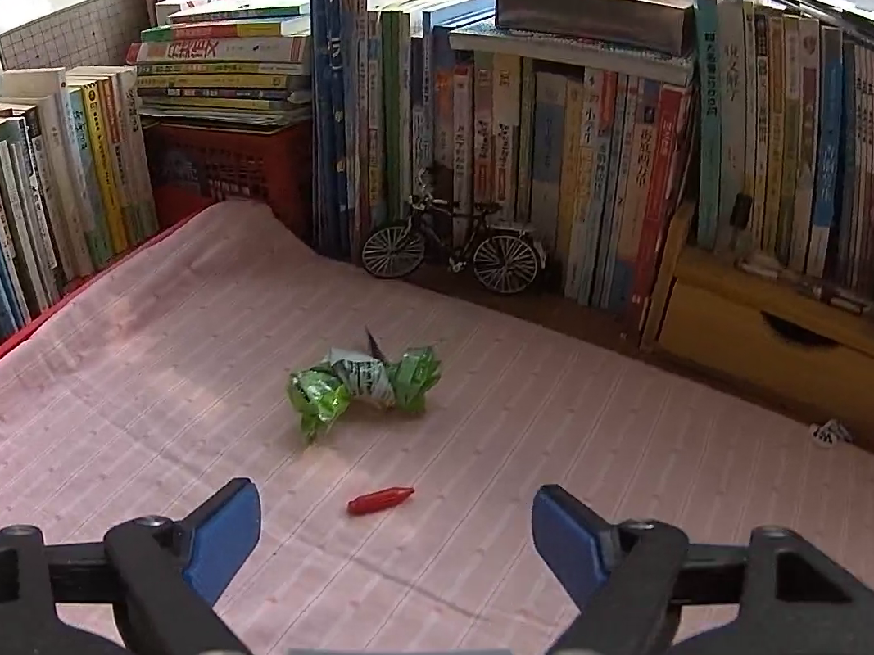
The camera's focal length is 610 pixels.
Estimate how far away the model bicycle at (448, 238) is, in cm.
58.1
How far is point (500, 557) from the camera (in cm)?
37.4
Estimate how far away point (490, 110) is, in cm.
51.5
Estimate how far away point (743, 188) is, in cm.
44.9
